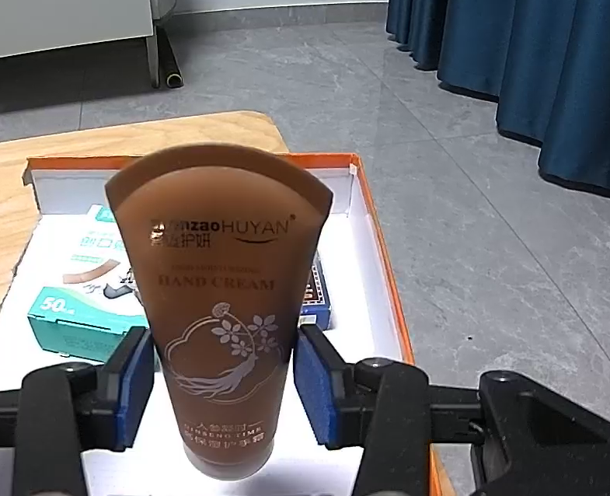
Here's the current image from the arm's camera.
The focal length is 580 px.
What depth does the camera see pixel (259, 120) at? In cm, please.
Around 52.0 centimetres.
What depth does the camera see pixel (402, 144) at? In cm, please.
Around 126.7 centimetres.
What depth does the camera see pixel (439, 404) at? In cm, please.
Around 9.2 centimetres.
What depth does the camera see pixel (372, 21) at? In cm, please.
Around 183.8 centimetres.
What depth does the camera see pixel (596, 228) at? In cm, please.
Around 105.3 centimetres.
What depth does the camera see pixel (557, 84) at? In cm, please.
Around 116.0 centimetres.
